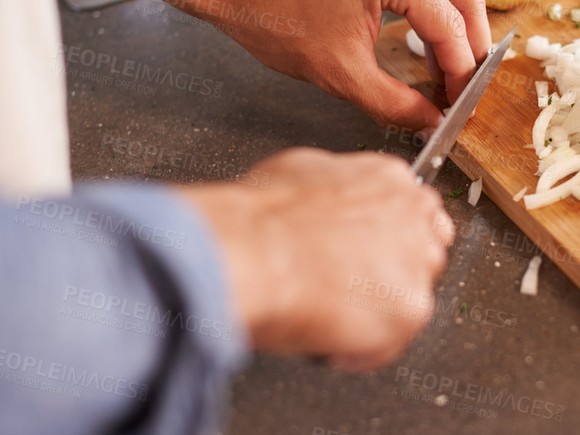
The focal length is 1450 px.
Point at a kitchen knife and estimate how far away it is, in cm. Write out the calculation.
Location: (459, 113)
Opposite edges: (417, 180), (516, 25)
Apparent size = √((516 − 417)² + (180 − 25)²) = 184 px
Actual size ≈ 8.7 cm
Depth = focal length × actual size / apparent size = 1450 × 8.7 / 184 = 68.6 cm
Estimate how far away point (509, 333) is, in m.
0.632
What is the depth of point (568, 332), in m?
0.633
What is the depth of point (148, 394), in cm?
50.0
